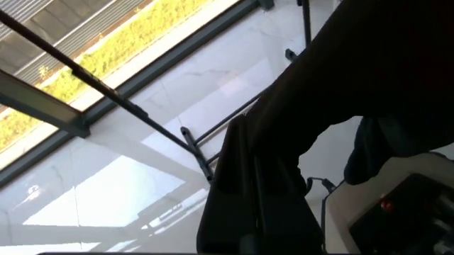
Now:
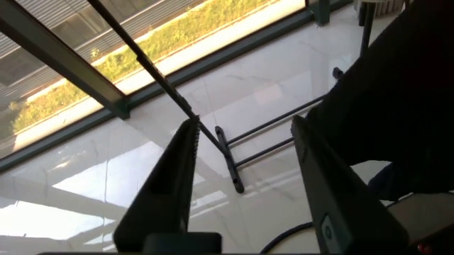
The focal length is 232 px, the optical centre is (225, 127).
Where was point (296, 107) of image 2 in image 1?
[257, 93]
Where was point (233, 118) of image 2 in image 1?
[200, 115]
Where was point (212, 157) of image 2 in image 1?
[186, 159]
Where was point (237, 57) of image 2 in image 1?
[192, 53]
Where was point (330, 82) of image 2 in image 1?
[284, 63]
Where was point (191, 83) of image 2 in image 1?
[149, 88]
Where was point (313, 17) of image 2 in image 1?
[259, 2]
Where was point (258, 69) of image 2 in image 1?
[214, 62]
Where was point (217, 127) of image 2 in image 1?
[182, 128]
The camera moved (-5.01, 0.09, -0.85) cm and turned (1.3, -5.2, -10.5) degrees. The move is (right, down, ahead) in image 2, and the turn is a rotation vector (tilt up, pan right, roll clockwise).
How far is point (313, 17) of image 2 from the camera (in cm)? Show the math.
Match in image 1: (259, 2)
Lens distortion: small
With the camera's turn undone = (259, 2) rotated by (-1.3, 5.2, 10.5) degrees = (302, 16)
Parallax in x = 302 - 313 = -11 px
Pixels from centre = 302 - 225 = 77 px
Depth = (focal length * move right - pixels from centre * move ahead) / parallax = (232 * (-5.01) - 77 * (-0.85)) / (-11) = (-1162.32 - (-65.45)) / (-11) = -1096.87 / (-11) = 99.7 cm
